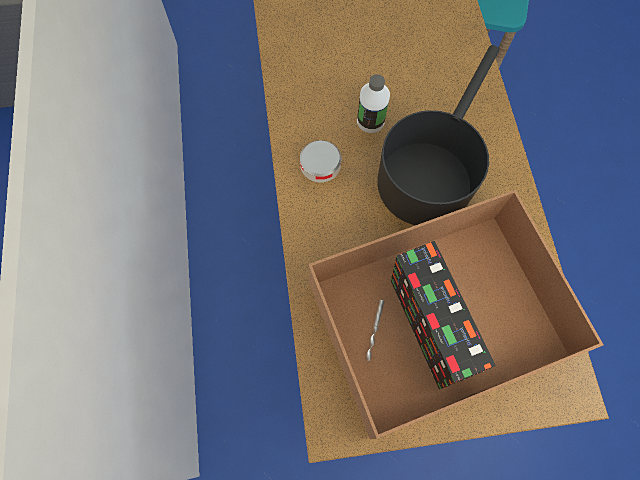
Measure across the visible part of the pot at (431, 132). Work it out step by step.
True span: about 17.3 cm
Edge pixels: (390, 129), (481, 137)
Span in the image = sqrt((481 - 390)^2 + (137 - 129)^2) = 91 px
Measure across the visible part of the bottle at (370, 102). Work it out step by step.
True span: about 5.8 cm
Edge pixels: (359, 101), (387, 105)
Span in the image = sqrt((387 - 359)^2 + (105 - 101)^2) = 28 px
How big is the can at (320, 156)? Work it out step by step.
True span: about 8.9 cm
Edge pixels: (320, 140), (320, 182)
Span in the image = 182 - 140 = 42 px
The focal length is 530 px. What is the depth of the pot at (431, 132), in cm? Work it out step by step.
Distance = focal length * true span / span in the image = 530 * 17.3 / 91 = 100.8 cm
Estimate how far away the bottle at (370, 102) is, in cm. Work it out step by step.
Distance = focal length * true span / span in the image = 530 * 5.8 / 28 = 109.8 cm
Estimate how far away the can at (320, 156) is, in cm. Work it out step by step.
Distance = focal length * true span / span in the image = 530 * 8.9 / 42 = 112.3 cm
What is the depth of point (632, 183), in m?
1.81
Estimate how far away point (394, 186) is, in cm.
97.9
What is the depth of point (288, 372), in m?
1.58
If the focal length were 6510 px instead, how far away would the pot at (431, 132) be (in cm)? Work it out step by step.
Distance = focal length * true span / span in the image = 6510 * 17.3 / 91 = 1237.6 cm
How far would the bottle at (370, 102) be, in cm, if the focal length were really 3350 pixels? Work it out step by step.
Distance = focal length * true span / span in the image = 3350 * 5.8 / 28 = 693.9 cm
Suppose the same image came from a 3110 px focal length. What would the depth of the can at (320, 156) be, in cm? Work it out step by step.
Distance = focal length * true span / span in the image = 3110 * 8.9 / 42 = 659.0 cm
